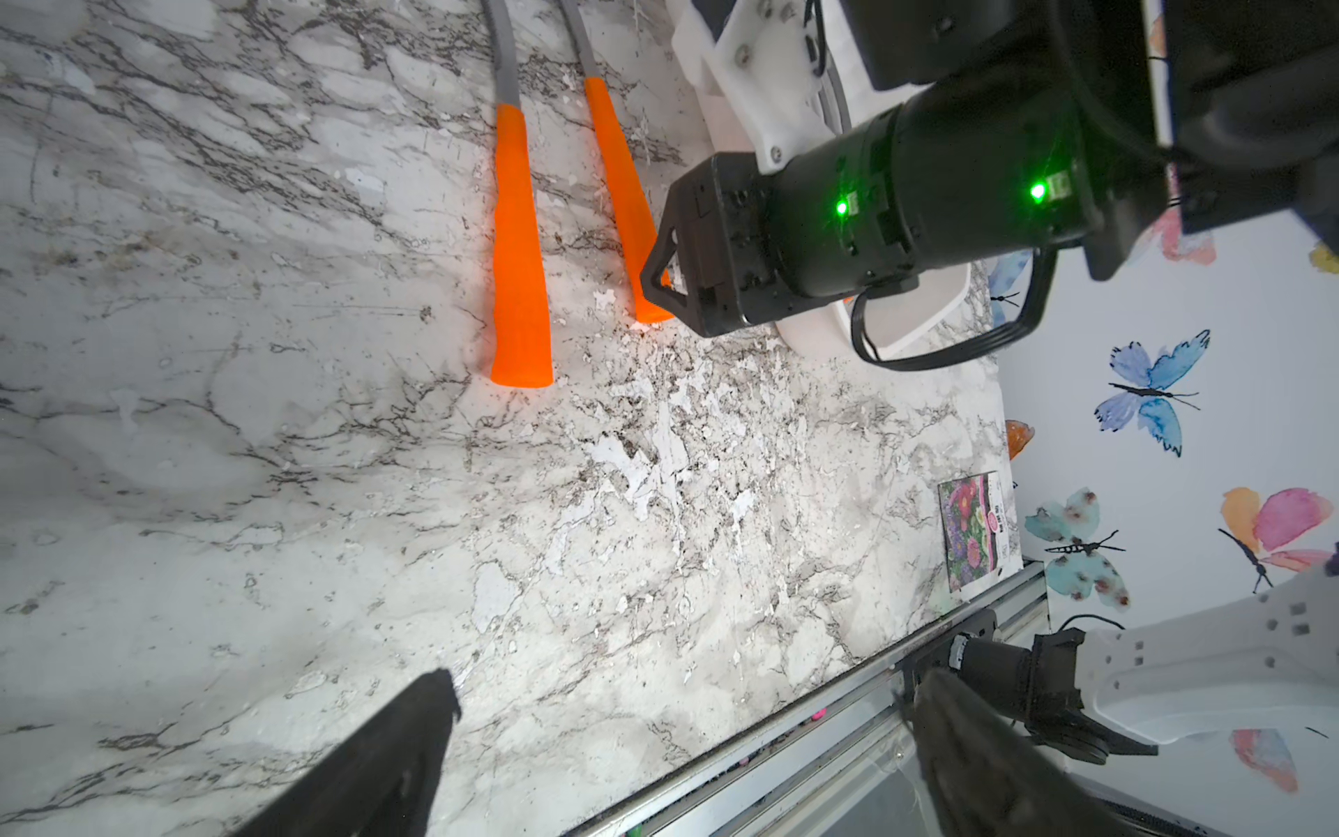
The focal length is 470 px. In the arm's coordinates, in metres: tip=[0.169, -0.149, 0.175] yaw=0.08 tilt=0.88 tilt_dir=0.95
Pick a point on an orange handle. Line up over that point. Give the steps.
Orange handle: pixel (523, 364)
Going straight down, the gripper lands at: (463, 586)
Error right in the picture ≈ 0.017 m
Error up in the picture ≈ 0.101 m
Picture right, in the arm's axes = (cos(yaw), sin(yaw)) = (cos(0.08), sin(0.08)) = (0.997, 0.080)
Picture up, in the arm's axes = (-sin(yaw), cos(yaw)) = (-0.080, 0.997)
Move = error right × picture right + error up × picture up = 0.017 × (0.997, 0.080) + 0.101 × (-0.080, 0.997) = (0.009, 0.102) m
Goal = tip + move = (0.169, -0.149) + (0.009, 0.102) = (0.178, -0.047) m
Length of the move = √(0.009² + 0.102²) = 0.102 m
Lined up before the move (within 0.02 m)? 0.102 ≥ 0.02, so no
